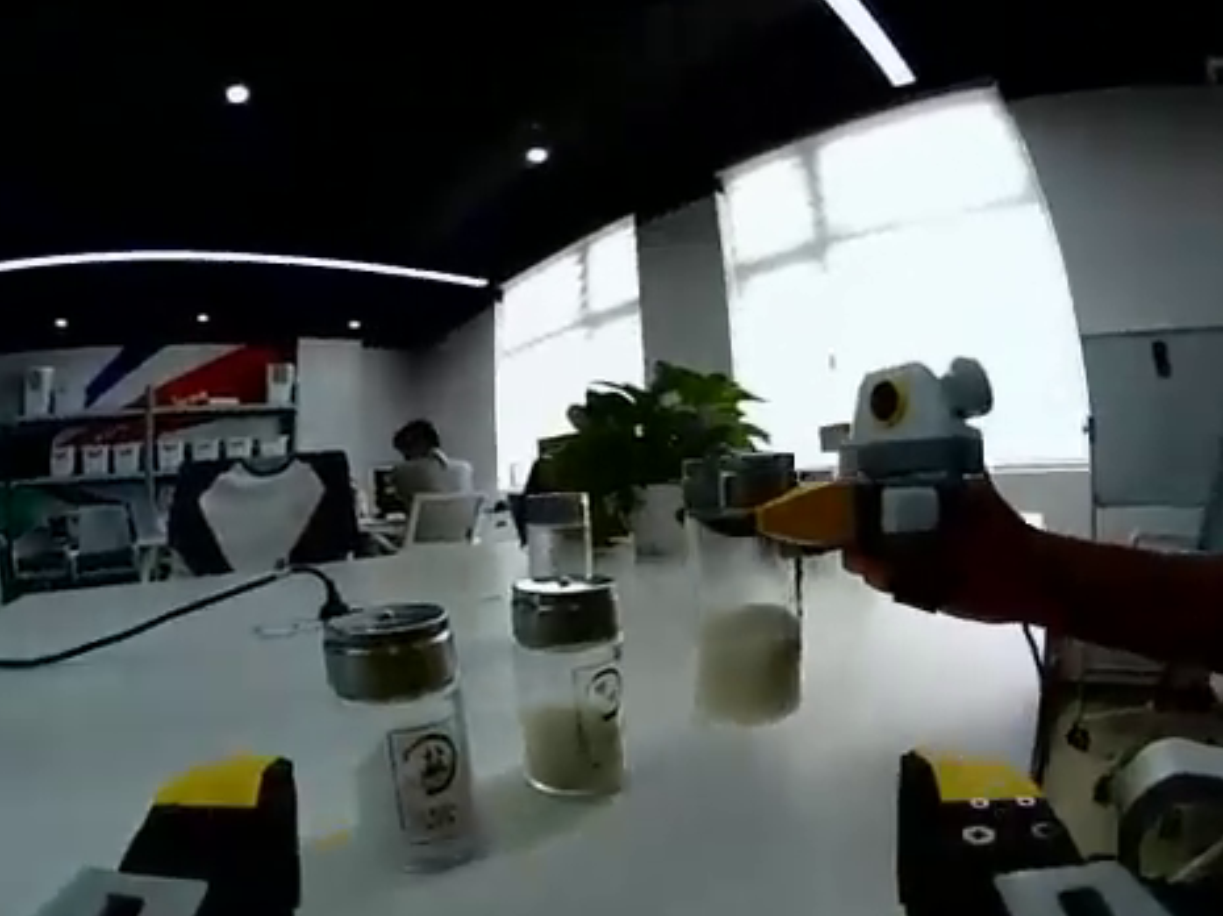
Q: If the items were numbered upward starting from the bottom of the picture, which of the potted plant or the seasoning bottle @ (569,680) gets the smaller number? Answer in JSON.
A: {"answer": "the seasoning bottle"}
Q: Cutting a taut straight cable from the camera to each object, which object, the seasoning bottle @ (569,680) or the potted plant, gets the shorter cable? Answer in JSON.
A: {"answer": "the seasoning bottle"}
